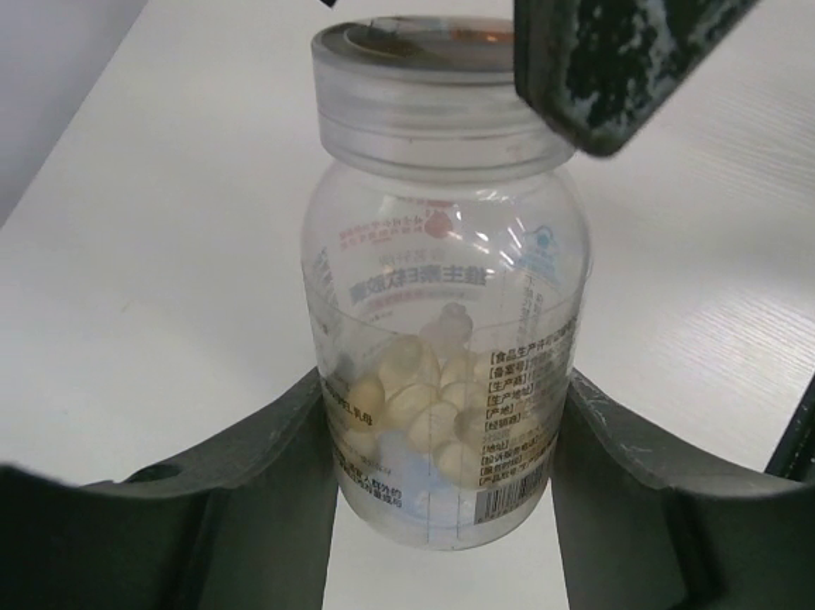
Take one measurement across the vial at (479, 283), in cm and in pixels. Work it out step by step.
Actual span ≈ 4.9 cm
Opposite edges: (305, 283), (584, 283)
Span in pixels = 584 − 305 = 279 px
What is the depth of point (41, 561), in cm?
4.4
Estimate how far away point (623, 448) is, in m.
0.08
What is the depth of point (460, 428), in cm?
9.5
